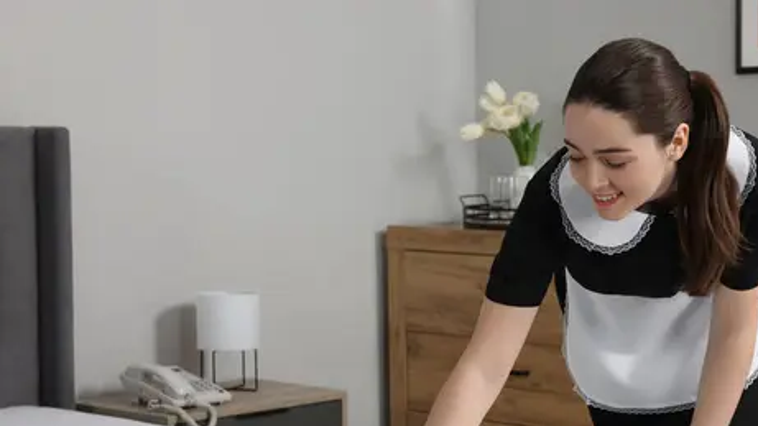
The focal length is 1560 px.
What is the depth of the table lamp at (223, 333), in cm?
389.5
